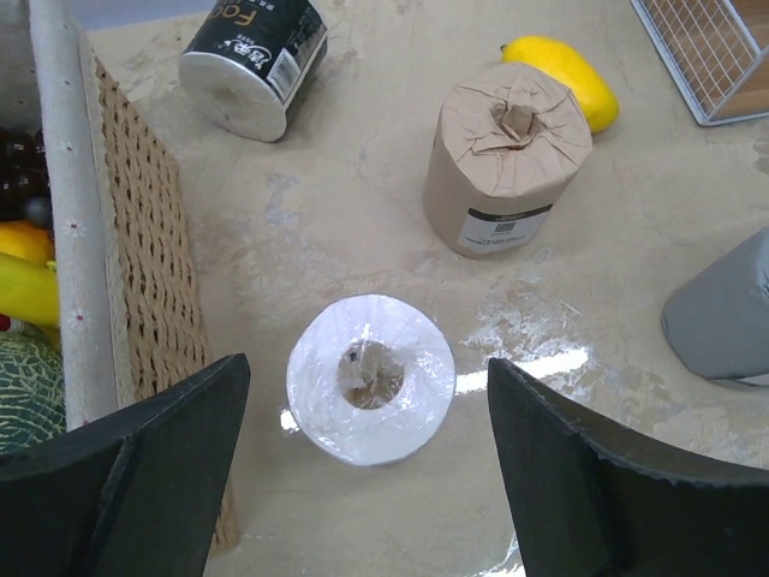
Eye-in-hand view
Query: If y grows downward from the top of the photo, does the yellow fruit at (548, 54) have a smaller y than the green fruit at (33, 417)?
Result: yes
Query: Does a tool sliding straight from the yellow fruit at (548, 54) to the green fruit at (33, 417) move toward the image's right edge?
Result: no
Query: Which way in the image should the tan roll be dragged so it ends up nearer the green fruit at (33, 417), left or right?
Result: left
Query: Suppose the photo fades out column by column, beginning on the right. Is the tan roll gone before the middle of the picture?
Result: yes
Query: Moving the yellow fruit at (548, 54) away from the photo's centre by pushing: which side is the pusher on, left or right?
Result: left
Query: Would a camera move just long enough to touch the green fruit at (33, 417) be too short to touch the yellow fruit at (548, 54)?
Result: yes
